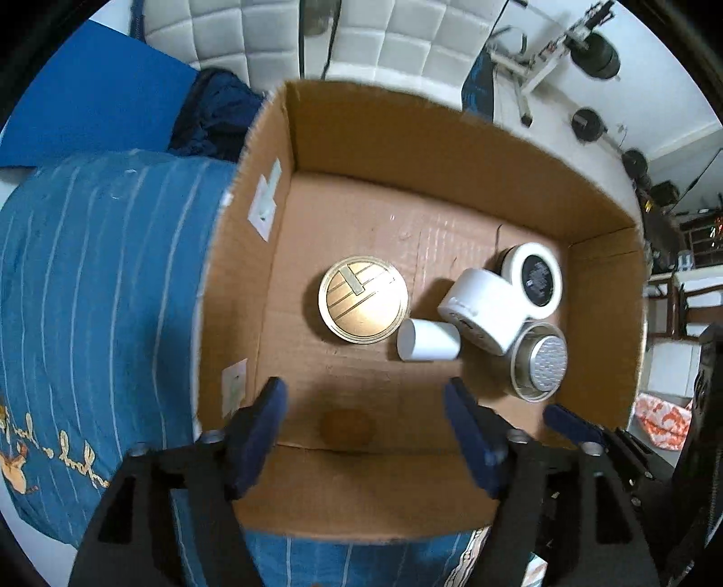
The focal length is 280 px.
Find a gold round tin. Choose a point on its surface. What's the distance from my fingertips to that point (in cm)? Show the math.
Where the fingertips would meet: at (362, 375), depth ≈ 13.1 cm
Gold round tin: at (362, 292), depth ≈ 19.7 cm
Forward = object depth - fingertip depth = 19.7 - 13.1 = 6.6 cm
Right of the fingertips ≈ 0.0 cm
Down from the fingertips ≈ -4.3 cm
Straight-line distance = √(forward² + right² + down²) = √(6.6² + 0.0² + (-4.3)²) = 7.9 cm
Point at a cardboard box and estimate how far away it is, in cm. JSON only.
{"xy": [405, 180], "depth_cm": 22.0}
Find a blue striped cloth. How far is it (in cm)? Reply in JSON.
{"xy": [126, 302], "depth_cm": 18.8}
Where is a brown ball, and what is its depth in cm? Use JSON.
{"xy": [345, 429], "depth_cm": 22.0}
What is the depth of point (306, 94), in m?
0.131
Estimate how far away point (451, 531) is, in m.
0.118
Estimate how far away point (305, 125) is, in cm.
16.1
